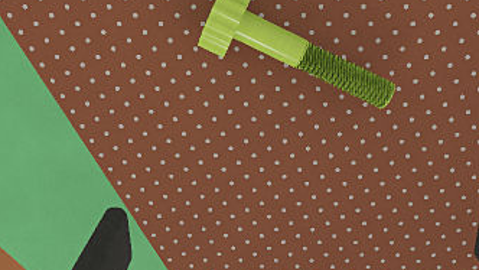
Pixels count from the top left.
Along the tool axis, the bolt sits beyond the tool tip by 0.193m.
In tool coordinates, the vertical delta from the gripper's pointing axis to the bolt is 0.004m up.
